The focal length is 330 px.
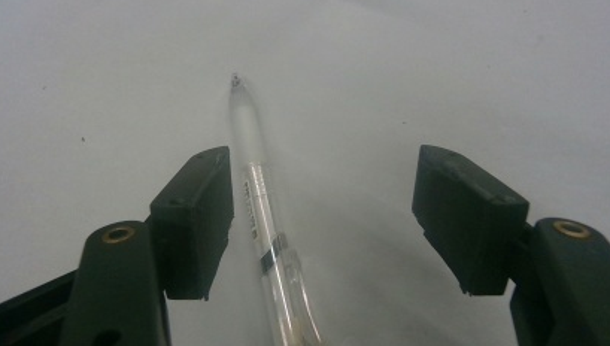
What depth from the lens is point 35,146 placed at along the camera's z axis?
6.15 inches

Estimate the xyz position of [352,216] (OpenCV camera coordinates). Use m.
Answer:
(0.018, 0.017, 0.125)

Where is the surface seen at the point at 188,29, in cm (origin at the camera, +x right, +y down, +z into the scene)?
(-6.7, -8.3, 18.4)

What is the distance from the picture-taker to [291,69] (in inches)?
6.40

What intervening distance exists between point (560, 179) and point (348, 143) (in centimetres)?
8.1

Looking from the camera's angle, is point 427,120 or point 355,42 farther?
point 355,42

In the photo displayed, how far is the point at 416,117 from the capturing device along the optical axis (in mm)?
142

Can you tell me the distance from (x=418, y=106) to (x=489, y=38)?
0.057 metres

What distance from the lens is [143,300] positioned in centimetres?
5.3

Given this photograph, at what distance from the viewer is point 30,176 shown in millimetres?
148

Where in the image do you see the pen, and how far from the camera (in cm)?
(264,231), 12.5 cm

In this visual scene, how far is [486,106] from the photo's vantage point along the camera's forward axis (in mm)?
142

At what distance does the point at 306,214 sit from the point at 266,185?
21 millimetres

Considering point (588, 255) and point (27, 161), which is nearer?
point (588, 255)

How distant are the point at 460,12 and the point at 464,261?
14.6cm

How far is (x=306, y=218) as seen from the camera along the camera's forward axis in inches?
4.98

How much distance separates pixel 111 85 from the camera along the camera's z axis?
17.0 centimetres

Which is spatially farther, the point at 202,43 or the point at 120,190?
the point at 202,43
